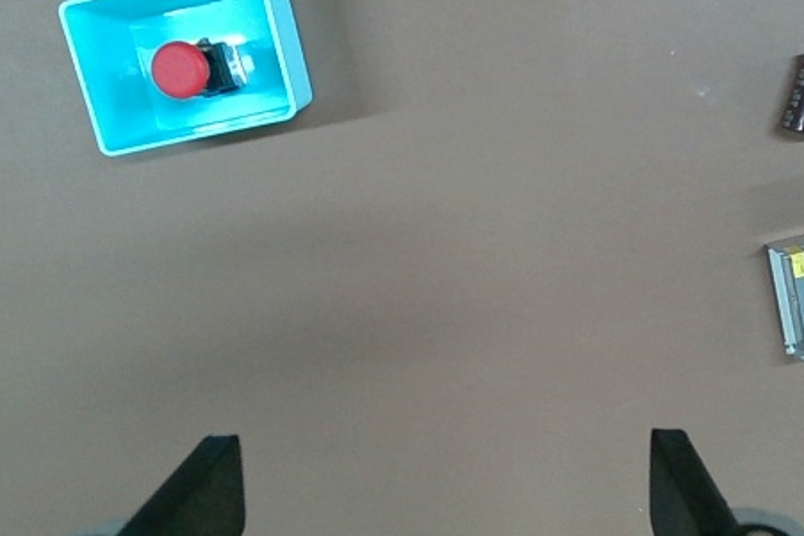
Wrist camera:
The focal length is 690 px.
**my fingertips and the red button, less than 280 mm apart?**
No

